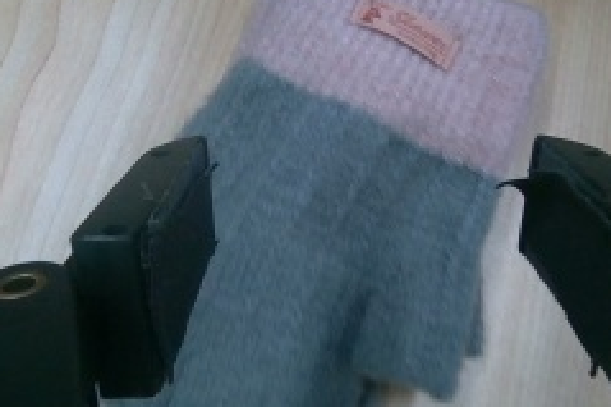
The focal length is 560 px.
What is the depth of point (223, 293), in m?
0.15
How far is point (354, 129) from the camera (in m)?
0.15
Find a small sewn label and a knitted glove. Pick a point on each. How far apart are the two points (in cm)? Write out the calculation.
Small sewn label: pixel (387, 16), depth ≈ 16.3 cm
Knitted glove: pixel (361, 119), depth ≈ 15.6 cm
Offset across the image ≈ 3.2 cm
Depth offset = 16.3 - 15.6 = 0.7 cm
Total distance = √(offset across the image² + depth offset²) = √(3.2² + 0.7²) = 3.3 cm
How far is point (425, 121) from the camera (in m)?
0.16
